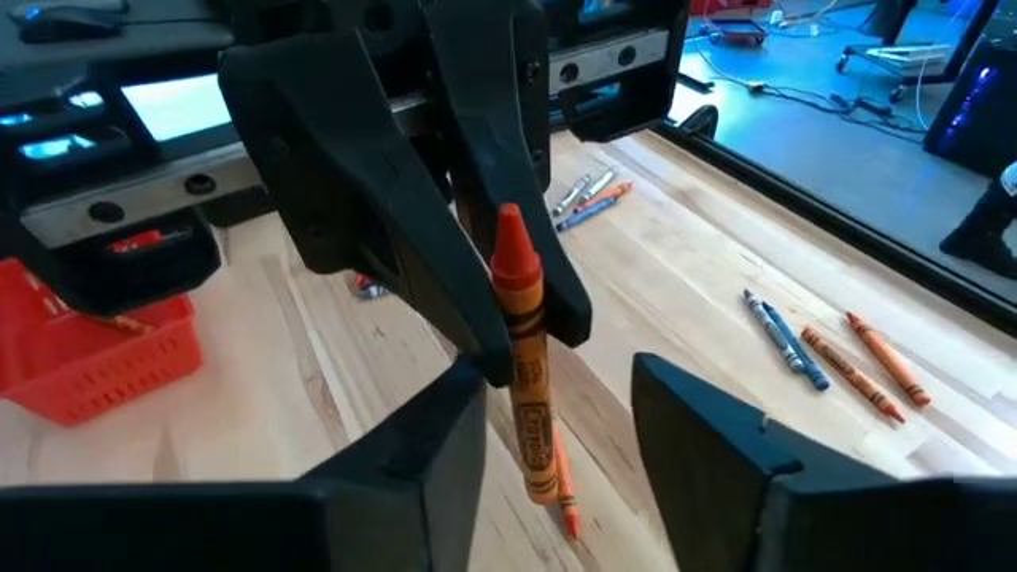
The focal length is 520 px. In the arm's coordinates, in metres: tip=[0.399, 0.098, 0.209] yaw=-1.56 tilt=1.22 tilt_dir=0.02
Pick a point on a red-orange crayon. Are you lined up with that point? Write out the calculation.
Red-orange crayon: at (517, 270)
Going straight down, the gripper lands at: (569, 372)
Error right in the image ≈ -0.010 m
Error up in the image ≈ -0.004 m
Image right, in the arm's axes = (cos(yaw), sin(yaw)) = (cos(-1.56), sin(-1.56)) = (0.011, -1.000)
Image up, in the arm's axes = (-sin(yaw), cos(yaw)) = (1.000, 0.011)
Move = error right * image right + error up * image up = -0.010 * (0.011, -1.000) + (-0.004) * (1.000, 0.011) = (-0.004, 0.010) m
New position = tip + move = (0.399, 0.098) + (-0.004, 0.010) = (0.395, 0.108) m
Length of the move = sqrt((-0.004)^2 + 0.010^2) = 0.011 m
Lined up (within 0.02 m)? 0.011 < 0.02, so yes
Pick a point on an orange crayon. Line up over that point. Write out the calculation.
Orange crayon: at (874, 340)
Going straight down, the gripper lands at: (569, 372)
Error right in the image ≈ 0.266 m
Error up in the image ≈ 0.209 m
Image right, in the arm's axes = (cos(yaw), sin(yaw)) = (cos(-1.56), sin(-1.56)) = (0.011, -1.000)
Image up, in the arm's axes = (-sin(yaw), cos(yaw)) = (1.000, 0.011)
Move = error right * image right + error up * image up = 0.266 * (0.011, -1.000) + 0.209 * (1.000, 0.011) = (0.212, -0.264) m
New position = tip + move = (0.399, 0.098) + (0.212, -0.264) = (0.611, -0.166) m
Length of the move = sqrt(0.212^2 + (-0.264)^2) = 0.339 m
Already lined up (within 0.02 m)? 0.339 >= 0.02, so no
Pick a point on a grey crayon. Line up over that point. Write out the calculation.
Grey crayon: at (792, 359)
Going straight down, the gripper lands at: (569, 372)
Error right in the image ≈ 0.191 m
Error up in the image ≈ 0.190 m
Image right, in the arm's axes = (cos(yaw), sin(yaw)) = (cos(-1.56), sin(-1.56)) = (0.011, -1.000)
Image up, in the arm's axes = (-sin(yaw), cos(yaw)) = (1.000, 0.011)
Move = error right * image right + error up * image up = 0.191 * (0.011, -1.000) + 0.190 * (1.000, 0.011) = (0.192, -0.189) m
New position = tip + move = (0.399, 0.098) + (0.192, -0.189) = (0.591, -0.091) m
Length of the move = sqrt(0.192^2 + (-0.189)^2) = 0.269 m
Already lined up (within 0.02 m)? 0.269 >= 0.02, so no
